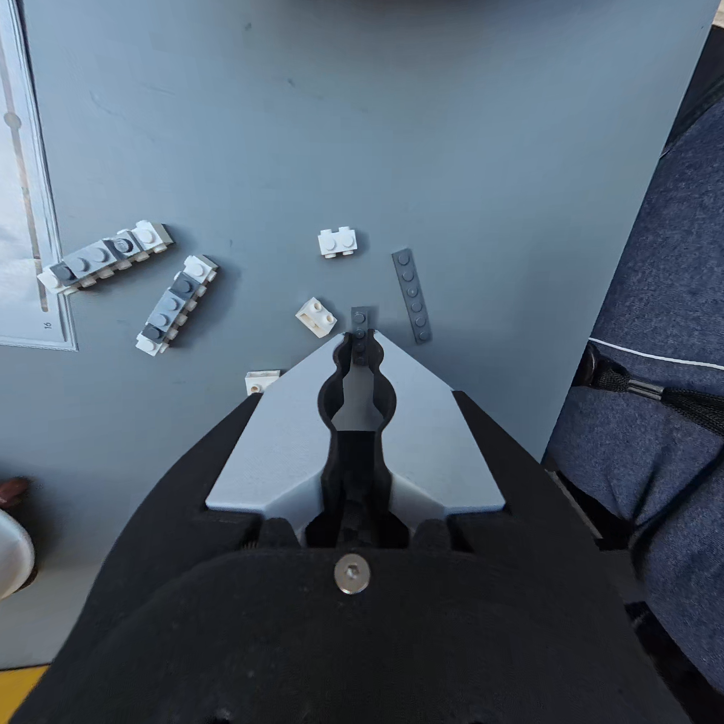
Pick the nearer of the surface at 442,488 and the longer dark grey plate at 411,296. Between the surface at 442,488 and the longer dark grey plate at 411,296, the one closer to the camera is the surface at 442,488.
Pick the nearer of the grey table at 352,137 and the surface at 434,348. Between the grey table at 352,137 and the surface at 434,348, the one closer to the camera is the grey table at 352,137.
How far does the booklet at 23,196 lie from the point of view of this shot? Judging by eye, the booklet at 23,196 is 11.6 centimetres from the camera.
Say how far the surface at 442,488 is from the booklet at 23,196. The distance separating the surface at 442,488 and the booklet at 23,196 is roughly 18.0 centimetres.
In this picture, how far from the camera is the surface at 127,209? Along the camera's viewing axis, the surface at 127,209 is 12.3 centimetres out.
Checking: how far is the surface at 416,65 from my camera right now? The estimated depth of the surface at 416,65 from the camera is 12.1 centimetres.
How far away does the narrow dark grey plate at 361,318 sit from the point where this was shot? The depth at the narrow dark grey plate at 361,318 is 15.2 centimetres.
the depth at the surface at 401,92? The range from the camera to the surface at 401,92 is 12.3 centimetres.
